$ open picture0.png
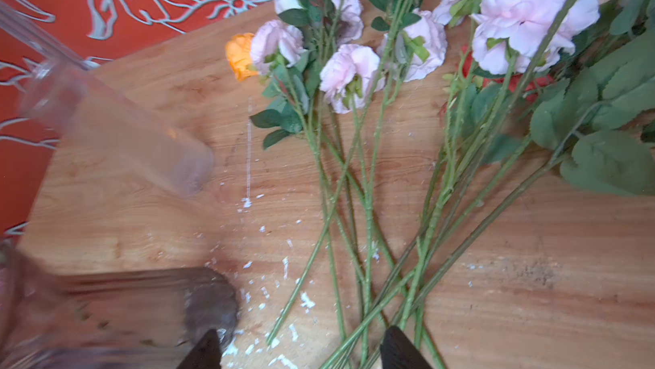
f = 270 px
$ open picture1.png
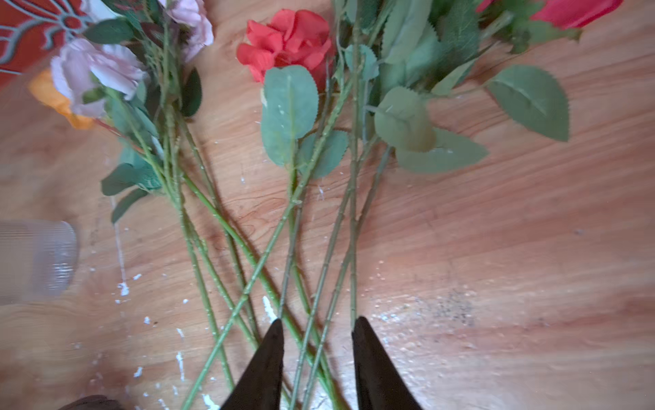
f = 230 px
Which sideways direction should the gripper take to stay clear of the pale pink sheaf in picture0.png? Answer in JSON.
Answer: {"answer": "left"}
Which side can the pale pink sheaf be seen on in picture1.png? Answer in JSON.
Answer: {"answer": "left"}
